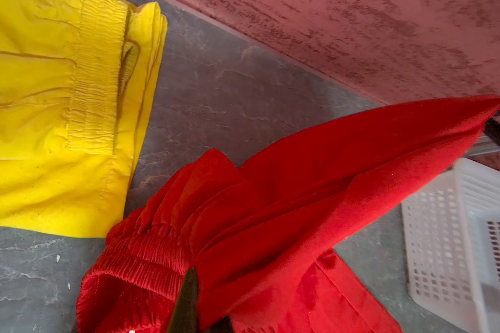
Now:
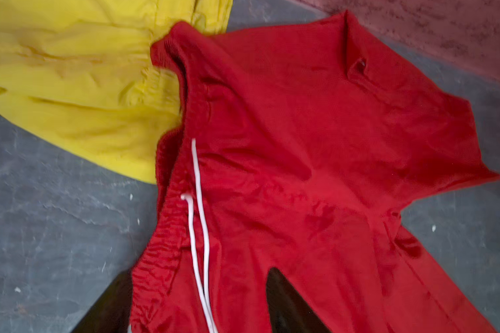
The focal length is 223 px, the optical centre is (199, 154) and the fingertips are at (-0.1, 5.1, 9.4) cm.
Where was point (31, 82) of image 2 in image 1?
out of view
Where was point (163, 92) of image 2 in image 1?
[92, 134]
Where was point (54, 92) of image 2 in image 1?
out of view
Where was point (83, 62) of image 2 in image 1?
out of view
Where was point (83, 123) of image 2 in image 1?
out of view
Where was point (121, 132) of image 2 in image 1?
[39, 185]
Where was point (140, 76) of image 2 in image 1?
[59, 120]
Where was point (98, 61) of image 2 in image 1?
[3, 105]
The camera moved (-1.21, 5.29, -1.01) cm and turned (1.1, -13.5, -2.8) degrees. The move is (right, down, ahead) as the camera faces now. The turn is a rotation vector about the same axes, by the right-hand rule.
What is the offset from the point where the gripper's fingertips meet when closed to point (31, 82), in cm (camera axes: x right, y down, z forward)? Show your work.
Match in image 1: out of view, so can't triangulate
Depth ~ 23.4 cm
Right of the camera ~ -17.7 cm
Down from the camera ~ -7.1 cm
Offset = (right, down, depth) - fingertips = (-17.7, -7.1, 23.4) - (-0.1, 5.1, 9.4) = (-17.6, -12.2, 14.0) cm
Between the fingers? no
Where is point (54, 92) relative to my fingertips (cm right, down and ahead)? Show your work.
Match in image 1: out of view, so can't triangulate
Depth ~ 24.0 cm
Right of the camera ~ -15.7 cm
Down from the camera ~ -6.2 cm
Offset = (right, down, depth) - fingertips = (-15.7, -6.2, 24.0) - (-0.1, 5.1, 9.4) = (-15.6, -11.3, 14.6) cm
Between the fingers? no
